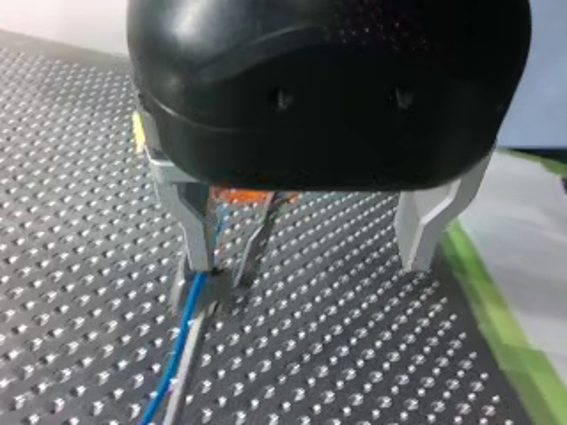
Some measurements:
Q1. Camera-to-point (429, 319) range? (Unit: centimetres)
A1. 43.8

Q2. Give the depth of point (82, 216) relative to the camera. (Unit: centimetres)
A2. 41.9

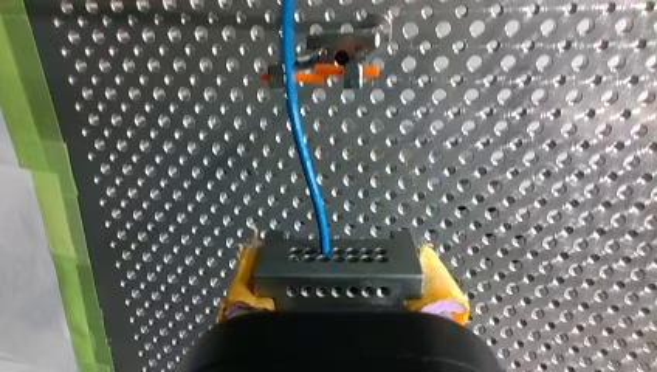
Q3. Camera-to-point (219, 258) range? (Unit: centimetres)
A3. 39.2

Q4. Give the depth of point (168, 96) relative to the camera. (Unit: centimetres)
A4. 34.2

